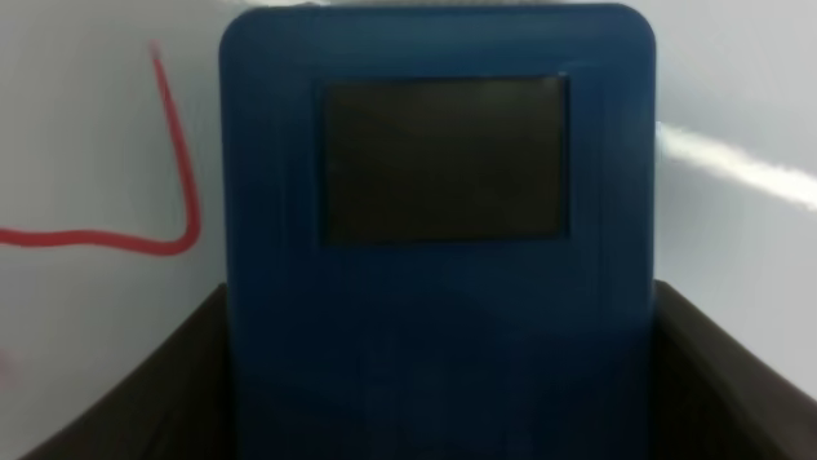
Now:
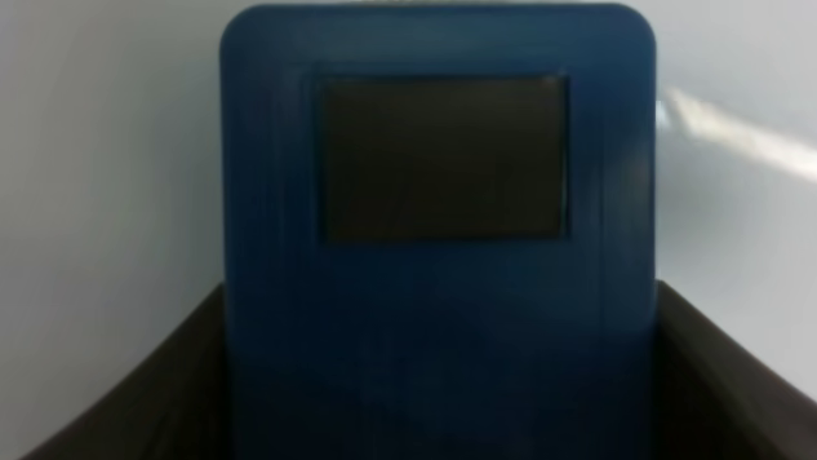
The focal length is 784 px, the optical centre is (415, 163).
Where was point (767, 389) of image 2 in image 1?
on the gripper
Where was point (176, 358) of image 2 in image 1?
on the gripper
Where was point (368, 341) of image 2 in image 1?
moved
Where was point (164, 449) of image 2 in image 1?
on the gripper
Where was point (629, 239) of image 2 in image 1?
moved
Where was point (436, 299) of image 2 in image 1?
moved
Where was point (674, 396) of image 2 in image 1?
on the gripper
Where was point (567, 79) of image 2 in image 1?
moved
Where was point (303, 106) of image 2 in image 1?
moved
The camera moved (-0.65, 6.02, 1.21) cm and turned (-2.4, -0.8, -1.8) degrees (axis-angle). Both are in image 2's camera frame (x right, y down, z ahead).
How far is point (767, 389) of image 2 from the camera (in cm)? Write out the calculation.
In image 1: it moves with the camera, so can't triangulate
Depth by eye ~ 9.3 cm
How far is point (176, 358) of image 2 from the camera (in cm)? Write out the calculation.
In image 1: it moves with the camera, so can't triangulate
Depth by eye ~ 10.1 cm
